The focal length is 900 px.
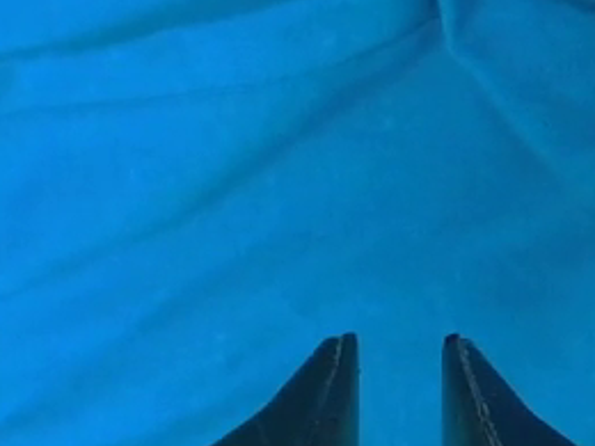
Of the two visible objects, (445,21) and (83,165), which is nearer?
(445,21)

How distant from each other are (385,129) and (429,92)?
0.038ft

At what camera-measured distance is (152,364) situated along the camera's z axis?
0.213 meters

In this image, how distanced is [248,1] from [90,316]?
0.083 m

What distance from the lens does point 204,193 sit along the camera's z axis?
0.197m

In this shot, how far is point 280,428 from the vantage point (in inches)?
4.02

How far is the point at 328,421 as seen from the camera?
0.116 meters

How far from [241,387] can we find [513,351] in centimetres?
6.3

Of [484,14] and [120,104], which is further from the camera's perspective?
[120,104]

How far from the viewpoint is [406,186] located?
0.183 meters

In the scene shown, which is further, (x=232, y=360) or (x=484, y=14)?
(x=232, y=360)

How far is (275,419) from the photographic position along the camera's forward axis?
10.6 cm

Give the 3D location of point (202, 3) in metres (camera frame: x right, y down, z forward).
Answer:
(-0.018, -0.044, 0.184)

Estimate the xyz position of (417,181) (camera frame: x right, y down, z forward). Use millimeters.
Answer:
(25, -8, 182)

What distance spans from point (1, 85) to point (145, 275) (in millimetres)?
51

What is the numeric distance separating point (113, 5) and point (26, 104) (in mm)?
31

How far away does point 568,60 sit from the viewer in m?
0.164

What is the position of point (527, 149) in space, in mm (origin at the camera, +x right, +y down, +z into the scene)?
(45, -14, 172)

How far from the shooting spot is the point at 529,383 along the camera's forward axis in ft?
0.616

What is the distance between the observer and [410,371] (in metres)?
0.195
